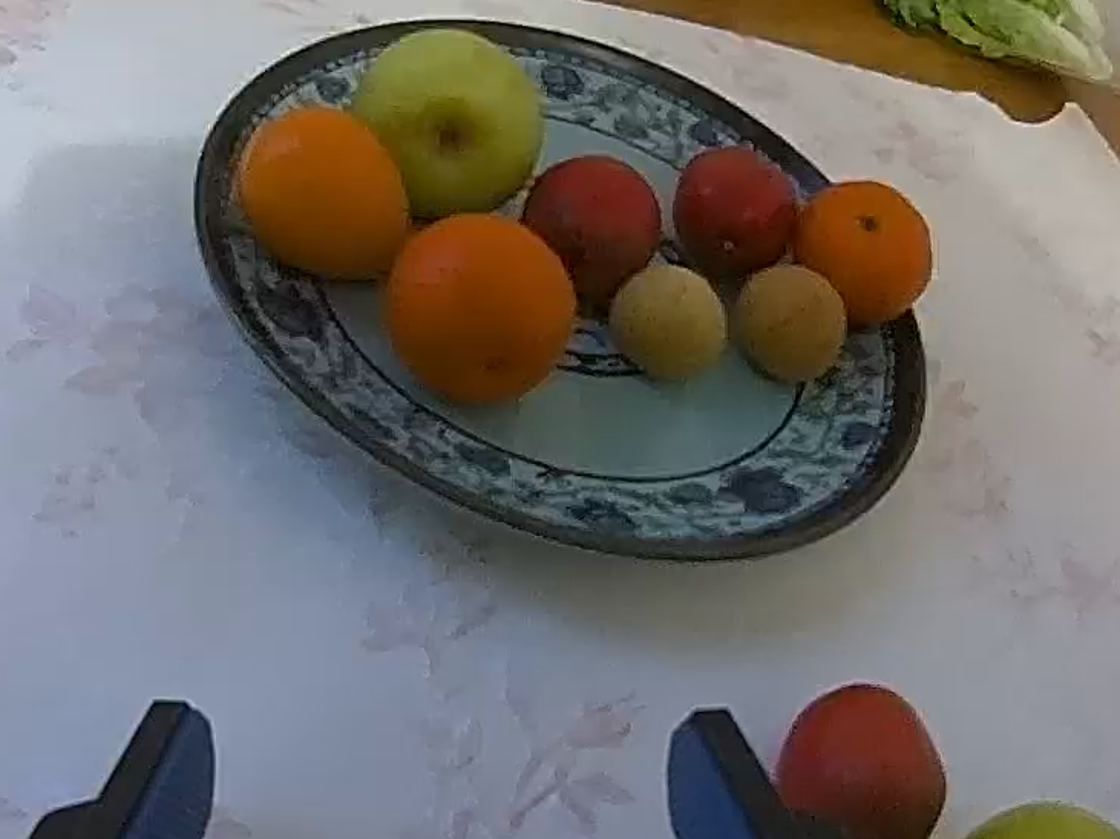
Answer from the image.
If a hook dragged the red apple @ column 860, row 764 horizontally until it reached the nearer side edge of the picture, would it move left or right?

right

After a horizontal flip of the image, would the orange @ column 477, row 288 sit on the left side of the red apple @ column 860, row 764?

no

